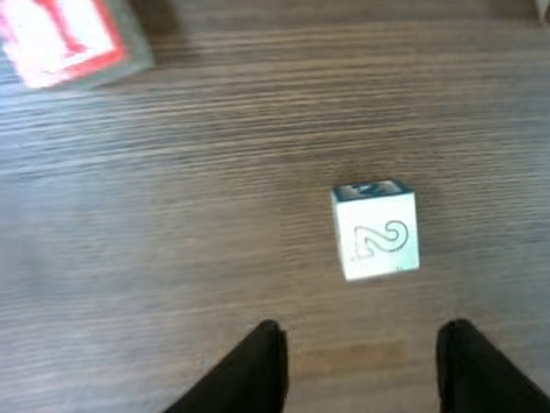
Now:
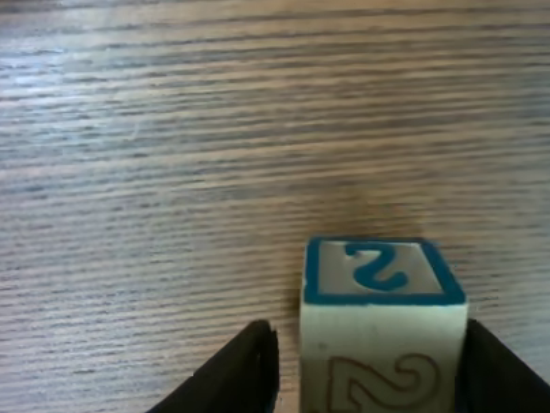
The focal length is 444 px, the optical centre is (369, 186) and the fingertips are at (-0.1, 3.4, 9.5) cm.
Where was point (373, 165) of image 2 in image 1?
[360, 143]
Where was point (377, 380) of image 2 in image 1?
[379, 237]
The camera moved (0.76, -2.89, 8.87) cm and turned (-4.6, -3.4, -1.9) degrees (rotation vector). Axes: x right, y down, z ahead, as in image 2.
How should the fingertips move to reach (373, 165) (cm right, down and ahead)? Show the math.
In image 1: (360, 143)
Lens distortion: small
Corrected for the turn = (360, 143) rotated by (4.6, 3.4, 1.9) degrees = (388, 107)
Parallax in y = 107 − 165 = -58 px
Pixels from centre = 107 − 186 = -79 px
Depth = (focal length × move down − pixels from centre × move ahead) / parallax = (444 × (-2.89) − (-79) × 8.87) / (-58) = (-1283.16 − (-700.73)) / (-58) = -582.43 / (-58) = 10.0 cm
Right of the camera = (x − centre x) × depth / focal length = (373 − 369) × 10.0 / 444 = 0.1 cm
Down from the camera = (y − centre y) × depth / focal length = (165 − 186) × 10.0 / 444 = -0.5 cm
Offset = (right, down, depth) − fingertips = (0.1, -0.5, 10.0) − (-0.1, 3.4, 9.5) = (0.2, -3.9, 0.5) cm
Between the fingers? no
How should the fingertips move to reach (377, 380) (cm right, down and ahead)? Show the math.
In image 1: (379, 237)
Lens distortion: small
Corrected for the turn = (379, 237) rotated by (4.6, 3.4, 1.9) degrees = (404, 202)
Parallax in y = 202 − 380 = -178 px
Pixels from centre = 202 − 186 = 16 px
Depth = (focal length × move down − pixels from centre × move ahead) / parallax = (444 × (-2.89) − 16 × 8.87) / (-178) = (-1283.16 − 141.92) / (-178) = -1425.08 / (-178) = 8.0 cm
Right of the camera = (x − centre x) × depth / focal length = (377 − 369) × 8.0 / 444 = 0.1 cm
Down from the camera = (y − centre y) × depth / focal length = (380 − 186) × 8.0 / 444 = 3.5 cm
Offset = (right, down, depth) − fingertips = (0.1, 3.5, 8.0) − (-0.1, 3.4, 9.5) = (0.2, 0.1, -1.5) cm
Between the fingers? yes
